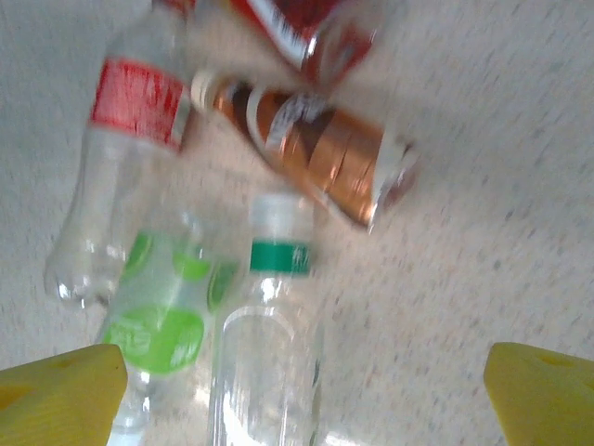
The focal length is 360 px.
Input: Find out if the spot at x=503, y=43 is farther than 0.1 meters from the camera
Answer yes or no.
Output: Yes.
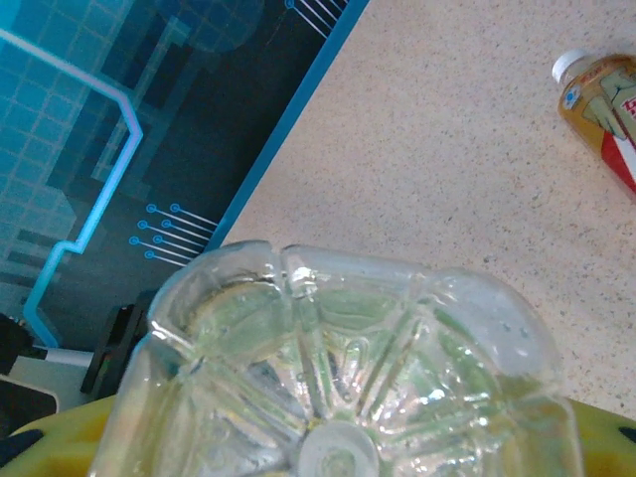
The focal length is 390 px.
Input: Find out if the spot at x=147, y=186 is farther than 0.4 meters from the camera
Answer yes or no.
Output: Yes.
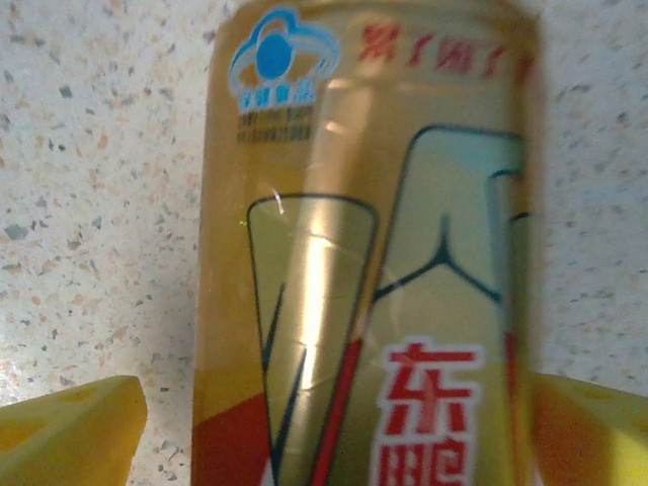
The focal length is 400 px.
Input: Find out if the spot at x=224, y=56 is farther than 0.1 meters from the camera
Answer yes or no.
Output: No.
